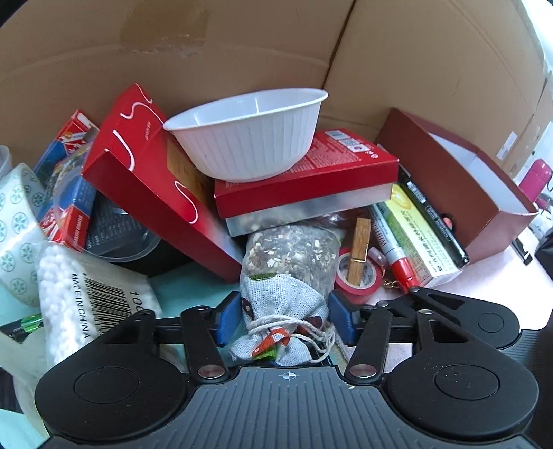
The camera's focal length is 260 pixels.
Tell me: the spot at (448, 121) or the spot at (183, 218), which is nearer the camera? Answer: The spot at (183, 218)
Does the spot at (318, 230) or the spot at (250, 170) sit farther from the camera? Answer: The spot at (318, 230)
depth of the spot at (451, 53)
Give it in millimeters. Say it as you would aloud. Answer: Two hundred thirty millimetres
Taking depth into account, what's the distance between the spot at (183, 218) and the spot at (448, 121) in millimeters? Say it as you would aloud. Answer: Four hundred eighteen millimetres
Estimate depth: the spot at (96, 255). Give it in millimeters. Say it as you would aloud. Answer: One hundred twenty-five millimetres
